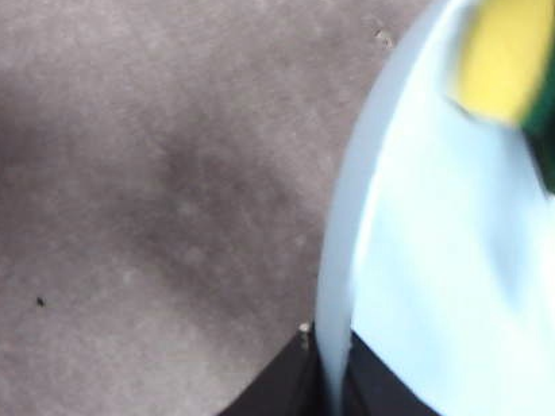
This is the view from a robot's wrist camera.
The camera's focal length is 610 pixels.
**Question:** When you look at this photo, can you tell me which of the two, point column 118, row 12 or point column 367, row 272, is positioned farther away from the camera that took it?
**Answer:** That's point column 118, row 12.

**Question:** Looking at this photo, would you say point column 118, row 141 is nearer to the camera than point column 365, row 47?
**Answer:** yes

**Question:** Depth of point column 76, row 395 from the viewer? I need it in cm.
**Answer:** About 23.4 cm from the camera.

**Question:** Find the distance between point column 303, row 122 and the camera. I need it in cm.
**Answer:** It's about 29.5 cm away.

